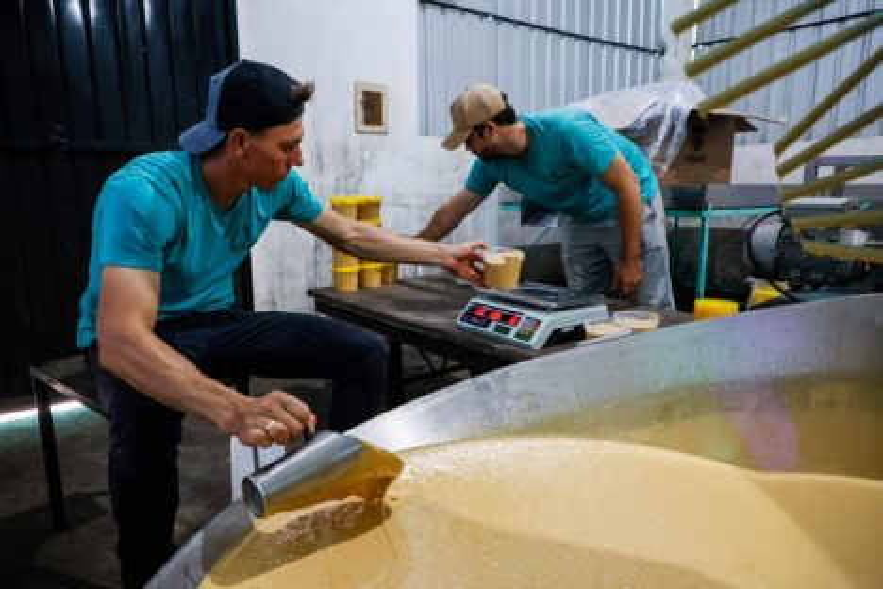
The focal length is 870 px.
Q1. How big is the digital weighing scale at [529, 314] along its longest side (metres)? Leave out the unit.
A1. 0.38

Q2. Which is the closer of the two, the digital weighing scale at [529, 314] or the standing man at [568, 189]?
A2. digital weighing scale

